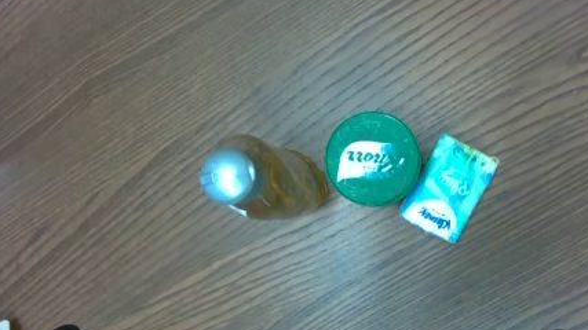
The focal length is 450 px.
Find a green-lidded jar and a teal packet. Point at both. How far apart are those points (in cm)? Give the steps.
Green-lidded jar: at (373, 154), depth ~ 29.7 cm
Teal packet: at (441, 202), depth ~ 34.7 cm
Difference across the image ~ 6.7 cm
Depth difference = 34.7 - 29.7 = 5.0 cm
Total distance = sqrt(difference across the image**2 + depth difference**2) = sqrt(6.7**2 + 5.0**2) = 8.4 cm
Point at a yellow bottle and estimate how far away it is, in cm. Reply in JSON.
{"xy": [260, 178], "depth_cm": 24.0}
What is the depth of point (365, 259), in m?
0.386
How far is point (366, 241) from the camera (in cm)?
38.6
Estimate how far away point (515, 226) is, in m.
0.364
